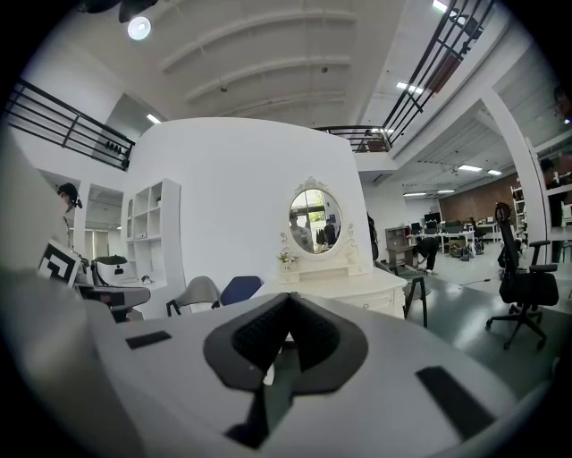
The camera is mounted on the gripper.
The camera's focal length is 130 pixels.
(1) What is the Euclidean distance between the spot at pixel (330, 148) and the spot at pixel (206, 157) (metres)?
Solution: 1.377m.
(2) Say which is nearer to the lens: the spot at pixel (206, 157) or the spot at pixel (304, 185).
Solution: The spot at pixel (304, 185).
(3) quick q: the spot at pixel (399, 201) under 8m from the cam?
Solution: Yes.
